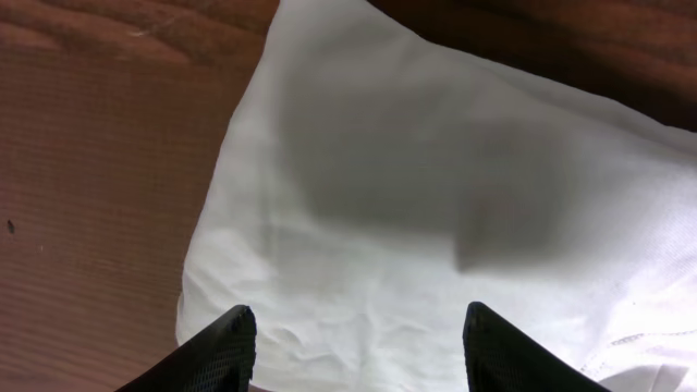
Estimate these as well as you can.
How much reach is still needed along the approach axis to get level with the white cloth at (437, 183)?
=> 0.050 m
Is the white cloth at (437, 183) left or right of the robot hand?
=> right
